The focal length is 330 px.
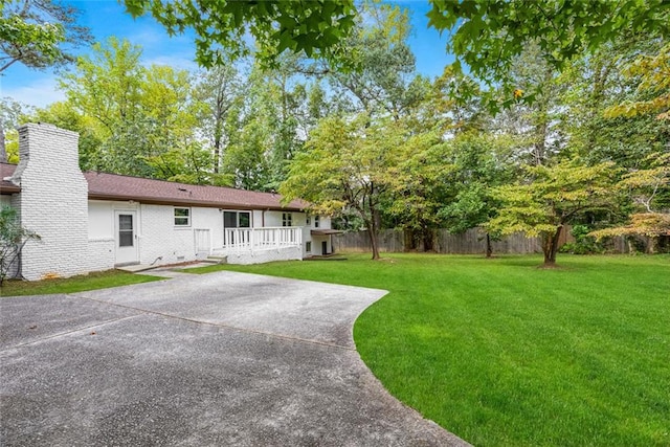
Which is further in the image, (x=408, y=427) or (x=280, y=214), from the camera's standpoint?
(x=280, y=214)

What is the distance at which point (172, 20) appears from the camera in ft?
10.7

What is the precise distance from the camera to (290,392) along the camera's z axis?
8.96ft

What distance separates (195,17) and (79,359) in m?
3.55

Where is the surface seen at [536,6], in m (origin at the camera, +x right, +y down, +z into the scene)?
(1.68, -1.81, 2.76)

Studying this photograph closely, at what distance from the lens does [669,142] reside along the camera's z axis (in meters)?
13.3

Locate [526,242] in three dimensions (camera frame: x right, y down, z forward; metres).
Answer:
(10.73, 1.06, 18.59)

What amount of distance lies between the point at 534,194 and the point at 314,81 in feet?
58.6

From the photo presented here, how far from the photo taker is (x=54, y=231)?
8.38 m

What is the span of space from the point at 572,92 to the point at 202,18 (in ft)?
40.3

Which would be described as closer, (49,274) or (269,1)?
(269,1)

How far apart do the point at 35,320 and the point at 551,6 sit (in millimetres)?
7129

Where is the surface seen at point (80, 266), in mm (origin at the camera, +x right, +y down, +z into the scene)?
(-6883, 1159, 8938)

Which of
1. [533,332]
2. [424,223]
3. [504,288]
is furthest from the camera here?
[424,223]

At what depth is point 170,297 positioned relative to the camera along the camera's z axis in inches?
242

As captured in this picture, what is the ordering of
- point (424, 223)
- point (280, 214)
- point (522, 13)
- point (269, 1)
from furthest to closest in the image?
point (424, 223) → point (280, 214) → point (522, 13) → point (269, 1)

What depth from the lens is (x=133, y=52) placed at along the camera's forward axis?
23172mm

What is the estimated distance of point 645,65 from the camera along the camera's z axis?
4672mm

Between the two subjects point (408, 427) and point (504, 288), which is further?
point (504, 288)

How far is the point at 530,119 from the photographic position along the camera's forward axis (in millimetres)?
18500

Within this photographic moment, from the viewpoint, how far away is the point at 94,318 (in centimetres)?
476

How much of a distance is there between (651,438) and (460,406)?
3.88 ft

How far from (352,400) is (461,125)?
2127cm
